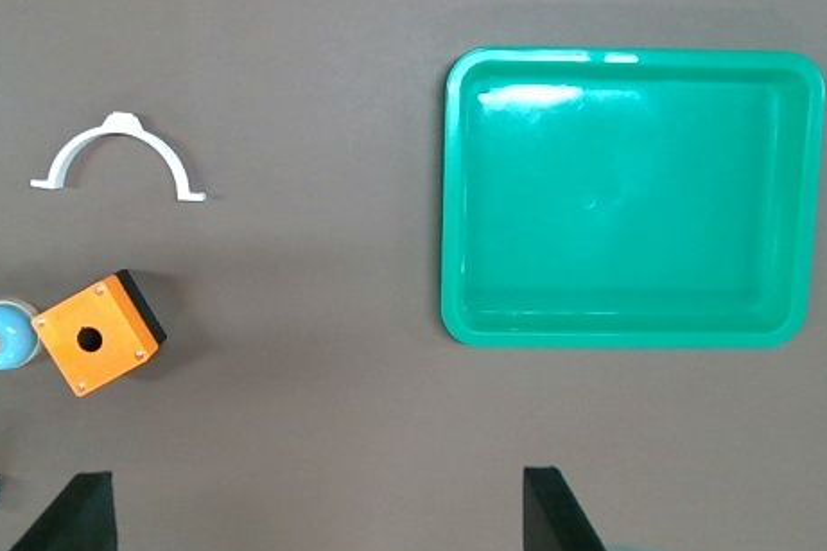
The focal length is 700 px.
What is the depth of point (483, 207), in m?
0.63
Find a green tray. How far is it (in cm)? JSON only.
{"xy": [630, 189], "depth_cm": 62.8}
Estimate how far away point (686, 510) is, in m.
0.67
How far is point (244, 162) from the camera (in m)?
0.62
